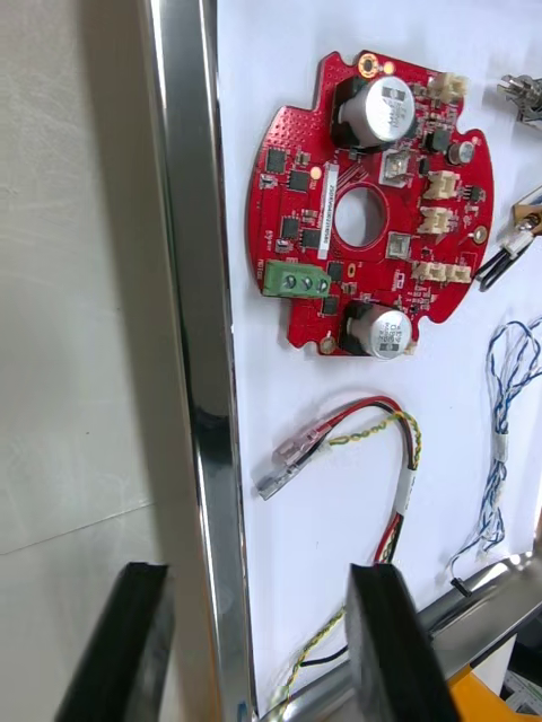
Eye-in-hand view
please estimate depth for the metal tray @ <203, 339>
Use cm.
approximately 11 cm
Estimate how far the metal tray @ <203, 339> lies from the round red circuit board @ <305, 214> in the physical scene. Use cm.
approximately 5 cm
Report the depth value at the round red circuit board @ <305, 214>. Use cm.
approximately 13 cm
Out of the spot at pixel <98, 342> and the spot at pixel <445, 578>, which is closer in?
the spot at pixel <98, 342>
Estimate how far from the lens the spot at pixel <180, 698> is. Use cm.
approximately 18 cm
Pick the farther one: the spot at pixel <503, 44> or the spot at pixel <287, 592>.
the spot at pixel <287, 592>
